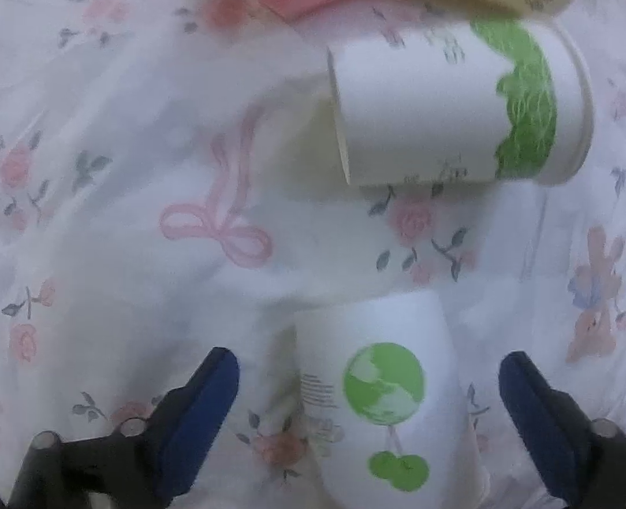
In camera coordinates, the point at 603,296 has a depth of 15.3 cm.
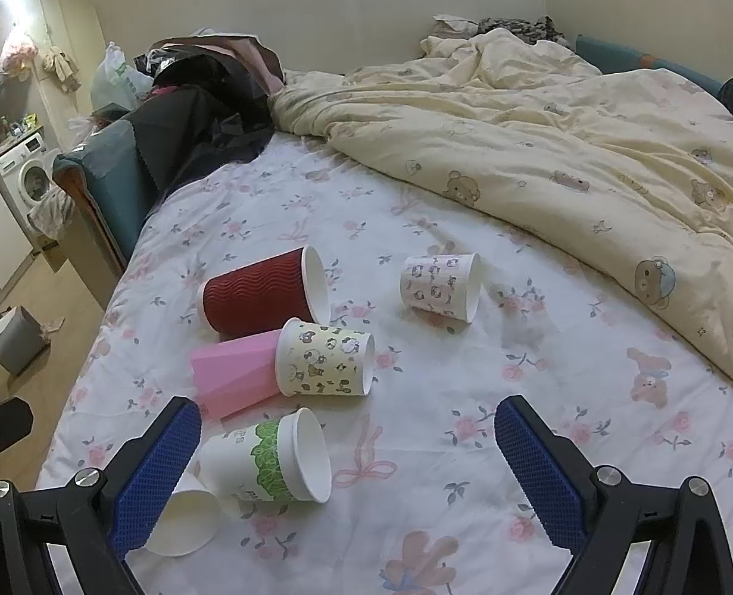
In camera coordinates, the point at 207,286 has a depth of 36.3 cm.
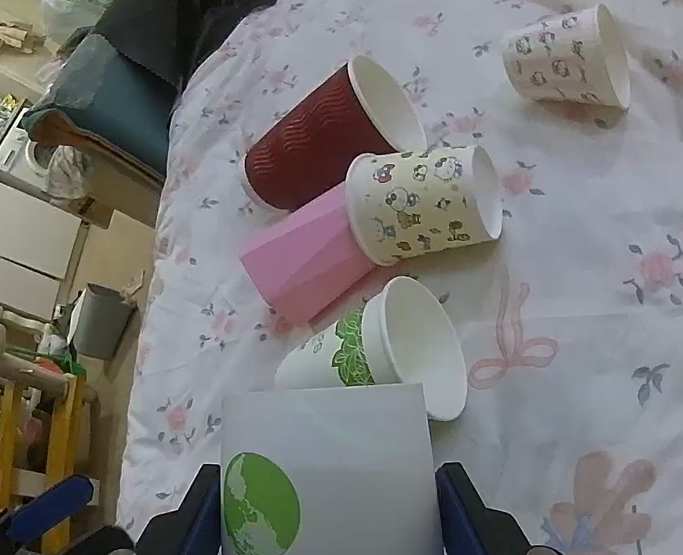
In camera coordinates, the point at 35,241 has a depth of 216.3 cm.
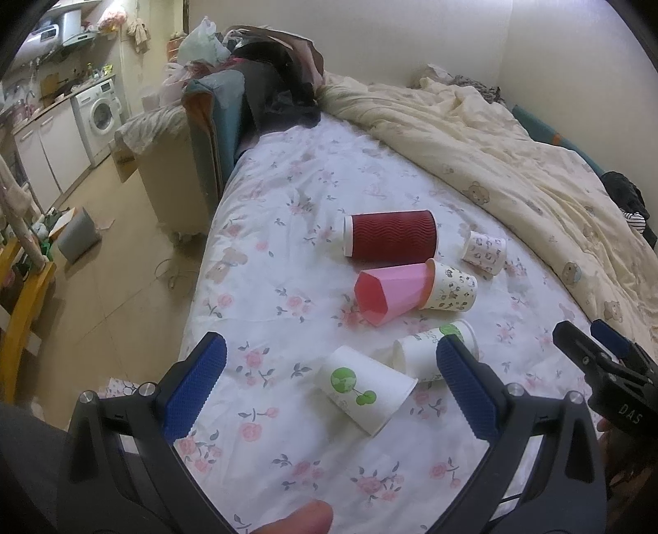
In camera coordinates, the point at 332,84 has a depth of 79.5 cm.
